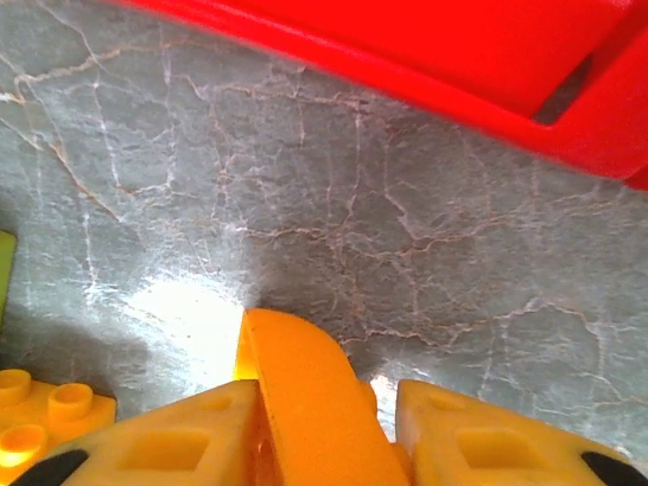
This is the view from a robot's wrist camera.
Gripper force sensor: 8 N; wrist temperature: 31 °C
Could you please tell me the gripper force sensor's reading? 8 N
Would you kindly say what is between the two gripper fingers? An orange piece with a curved top
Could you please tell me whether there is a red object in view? Yes, there is a red object in view.
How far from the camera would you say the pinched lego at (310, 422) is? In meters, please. 0.072 meters.
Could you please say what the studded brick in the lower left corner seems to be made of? Plastic
